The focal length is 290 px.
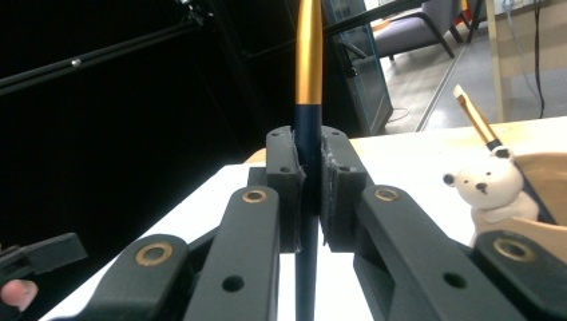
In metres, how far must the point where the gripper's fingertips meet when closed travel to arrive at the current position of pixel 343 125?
1.45

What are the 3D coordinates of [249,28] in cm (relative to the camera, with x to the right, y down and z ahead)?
(-15.6, -61.1, 134.5)

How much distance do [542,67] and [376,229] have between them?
1.55 metres

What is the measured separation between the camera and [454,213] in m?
0.26

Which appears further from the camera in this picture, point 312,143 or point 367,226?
point 312,143

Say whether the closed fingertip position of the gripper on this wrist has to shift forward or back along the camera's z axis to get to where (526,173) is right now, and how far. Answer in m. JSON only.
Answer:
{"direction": "forward", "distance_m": 0.064}

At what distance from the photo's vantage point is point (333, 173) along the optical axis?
0.272ft

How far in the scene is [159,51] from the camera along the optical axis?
1199mm

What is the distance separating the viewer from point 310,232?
0.341 feet

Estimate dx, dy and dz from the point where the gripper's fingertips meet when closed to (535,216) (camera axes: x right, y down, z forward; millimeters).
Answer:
(112, 20, 26)

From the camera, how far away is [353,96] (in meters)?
1.50

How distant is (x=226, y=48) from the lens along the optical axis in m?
1.36

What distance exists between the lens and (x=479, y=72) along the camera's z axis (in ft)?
7.54

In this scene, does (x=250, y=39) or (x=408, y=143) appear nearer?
(x=408, y=143)

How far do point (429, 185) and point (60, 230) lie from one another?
112.7 cm

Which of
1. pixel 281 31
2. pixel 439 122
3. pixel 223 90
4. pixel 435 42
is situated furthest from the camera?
pixel 435 42

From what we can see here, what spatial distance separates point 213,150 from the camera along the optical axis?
138.5cm

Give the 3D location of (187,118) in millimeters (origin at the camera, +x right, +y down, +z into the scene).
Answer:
(-424, -188, 1294)

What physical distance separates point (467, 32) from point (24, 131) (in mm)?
4028

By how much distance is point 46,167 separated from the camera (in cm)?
93.7

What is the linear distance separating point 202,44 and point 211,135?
41.7 cm

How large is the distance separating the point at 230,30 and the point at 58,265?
1.30 metres

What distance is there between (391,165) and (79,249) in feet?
1.11

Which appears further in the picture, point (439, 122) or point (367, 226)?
point (439, 122)

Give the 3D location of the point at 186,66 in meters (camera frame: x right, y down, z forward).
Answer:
(-0.429, -0.419, 1.289)

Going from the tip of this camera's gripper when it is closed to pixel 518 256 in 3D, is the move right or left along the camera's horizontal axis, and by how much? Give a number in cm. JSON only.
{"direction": "right", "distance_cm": 4.0}

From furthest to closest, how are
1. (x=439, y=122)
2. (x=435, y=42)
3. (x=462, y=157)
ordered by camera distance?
(x=435, y=42) → (x=439, y=122) → (x=462, y=157)
